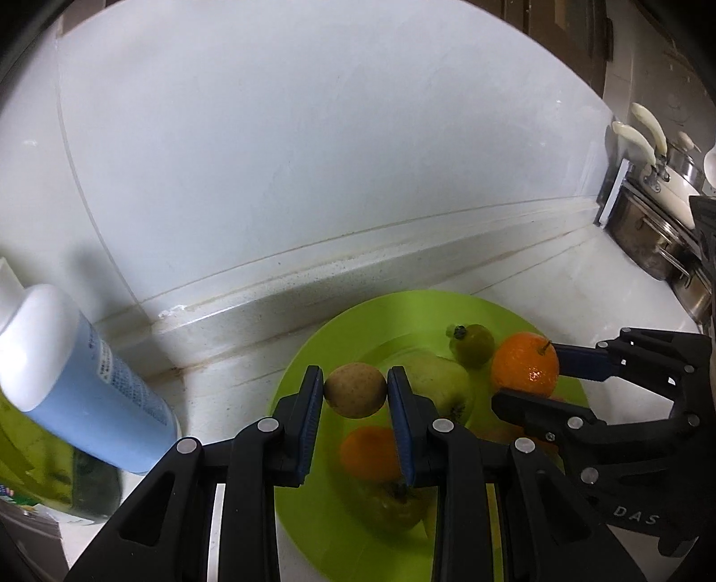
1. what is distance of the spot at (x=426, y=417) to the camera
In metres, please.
approximately 0.09 m
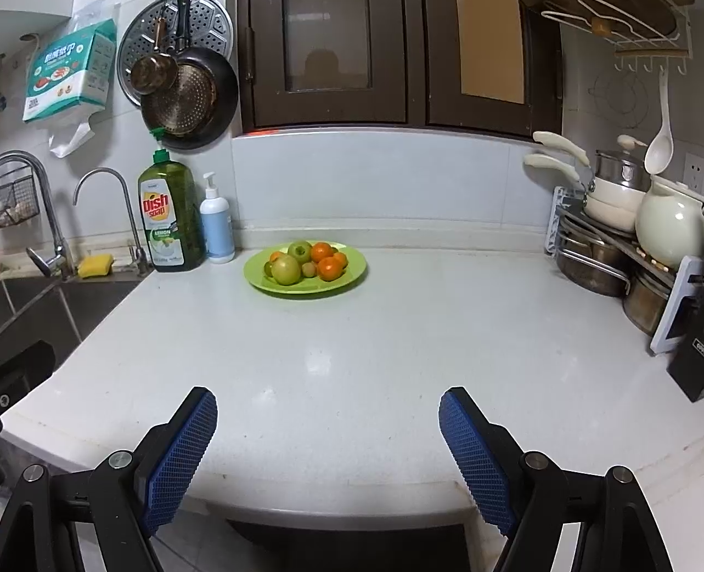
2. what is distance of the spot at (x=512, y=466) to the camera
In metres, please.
approximately 0.07 m
